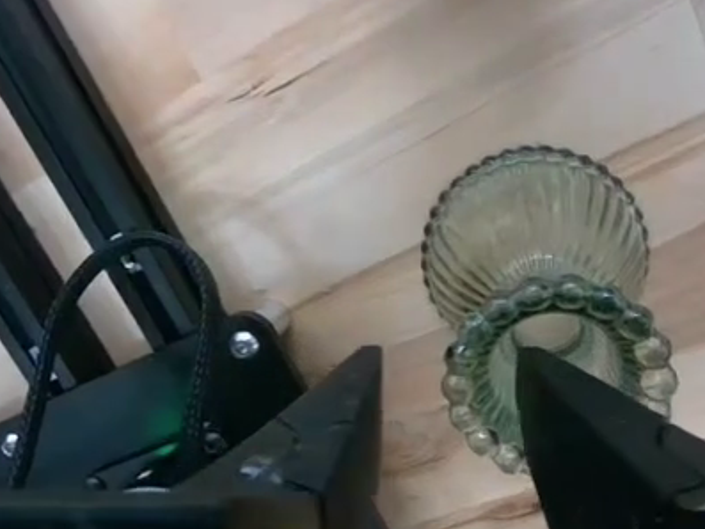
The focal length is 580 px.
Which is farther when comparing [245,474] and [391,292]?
[391,292]

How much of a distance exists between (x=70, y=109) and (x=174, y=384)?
0.103 m

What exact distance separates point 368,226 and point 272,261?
0.129 ft

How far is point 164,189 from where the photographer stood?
0.220 meters

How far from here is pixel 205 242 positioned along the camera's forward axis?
22.1 cm

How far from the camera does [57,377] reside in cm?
22.3

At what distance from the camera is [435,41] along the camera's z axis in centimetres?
18.5

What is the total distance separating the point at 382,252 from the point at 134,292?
3.50 inches

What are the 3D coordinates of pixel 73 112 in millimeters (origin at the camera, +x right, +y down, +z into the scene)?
(-97, -53, 209)

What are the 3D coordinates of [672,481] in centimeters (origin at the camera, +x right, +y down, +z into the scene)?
(3.3, 2.2, 5.5)

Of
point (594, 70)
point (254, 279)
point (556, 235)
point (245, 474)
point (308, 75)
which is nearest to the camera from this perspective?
point (245, 474)

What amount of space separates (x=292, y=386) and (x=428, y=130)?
0.100m

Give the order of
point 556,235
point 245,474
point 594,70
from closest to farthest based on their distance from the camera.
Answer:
1. point 245,474
2. point 556,235
3. point 594,70

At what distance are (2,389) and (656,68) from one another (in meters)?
0.276

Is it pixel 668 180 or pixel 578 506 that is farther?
pixel 668 180

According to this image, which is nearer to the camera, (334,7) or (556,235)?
(556,235)

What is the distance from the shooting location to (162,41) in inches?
8.10

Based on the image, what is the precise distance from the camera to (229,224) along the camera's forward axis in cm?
21.7

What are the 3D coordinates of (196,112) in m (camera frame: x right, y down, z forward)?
(-0.055, -0.054, 0.209)

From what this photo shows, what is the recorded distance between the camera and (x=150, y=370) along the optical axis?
20.8 centimetres

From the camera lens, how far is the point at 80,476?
221mm

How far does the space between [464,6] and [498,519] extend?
18.9 cm

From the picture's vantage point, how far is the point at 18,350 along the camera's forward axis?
8.82 inches
